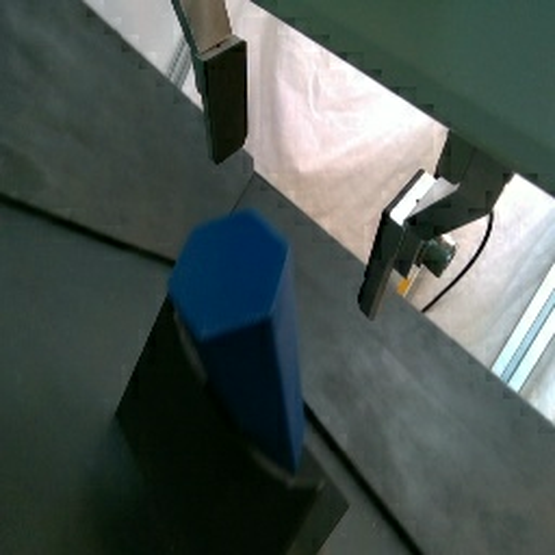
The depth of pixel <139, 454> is 19.7 cm.
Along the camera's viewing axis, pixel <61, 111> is 35.7 cm out.
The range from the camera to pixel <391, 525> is 32.7 cm.
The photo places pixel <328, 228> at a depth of 64.0 cm.
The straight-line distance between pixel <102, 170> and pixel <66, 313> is 18.2 cm.
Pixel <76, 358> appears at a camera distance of 22.6 cm.
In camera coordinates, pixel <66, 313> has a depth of 25.4 cm.
